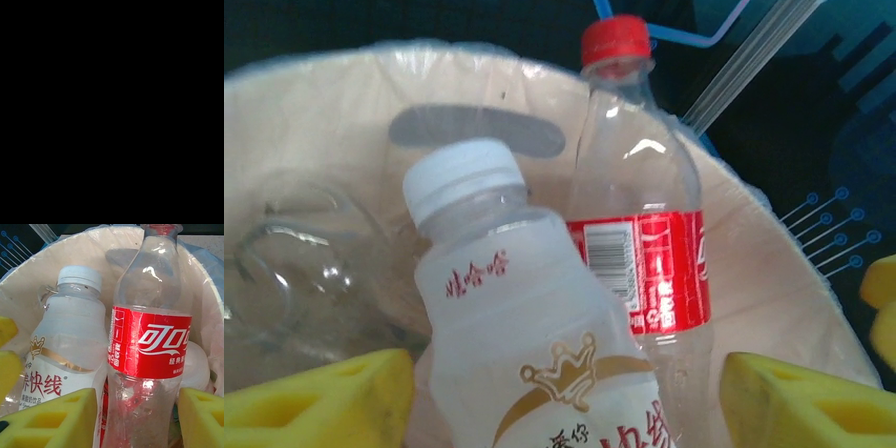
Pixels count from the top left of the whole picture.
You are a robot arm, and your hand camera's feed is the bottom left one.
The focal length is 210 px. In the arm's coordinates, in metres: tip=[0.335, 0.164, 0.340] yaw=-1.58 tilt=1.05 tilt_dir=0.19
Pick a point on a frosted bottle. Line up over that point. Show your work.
Frosted bottle: at (68, 334)
Going straight down, the gripper lands at: (171, 419)
Offset right in the image ≈ -0.065 m
Offset up in the image ≈ 0.058 m
Image right, in the arm's axes = (cos(yaw), sin(yaw)) = (cos(-1.58), sin(-1.58)) = (-0.009, -1.000)
Image up, in the arm's axes = (-sin(yaw), cos(yaw)) = (1.000, -0.009)
Move = offset right × image right + offset up × image up = -0.065 × (-0.009, -1.000) + 0.058 × (1.000, -0.009) = (0.059, 0.064) m
Target = tip + move = (0.335, 0.164) + (0.059, 0.064) = (0.394, 0.228) m
Distance to move = √(0.059² + 0.064²) = 0.087 m
Lined up already (within 0.02 m)? 0.087 ≥ 0.02, so no
